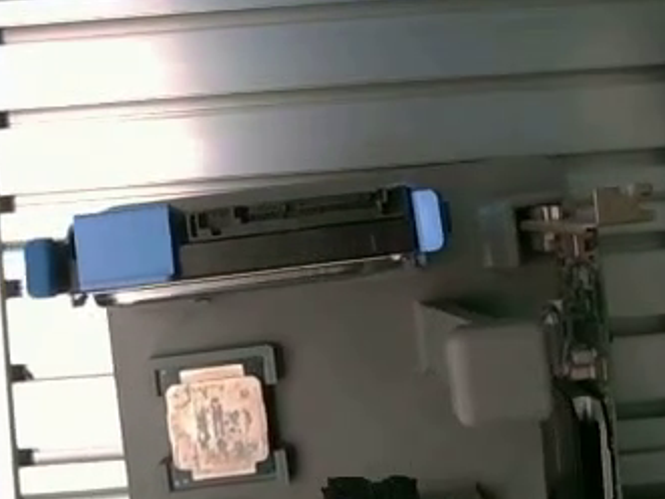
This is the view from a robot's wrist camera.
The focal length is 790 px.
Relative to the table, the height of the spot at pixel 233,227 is 15.6 centimetres.
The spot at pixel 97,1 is 0.0 centimetres above the table.
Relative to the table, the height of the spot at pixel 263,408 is 2.4 centimetres.
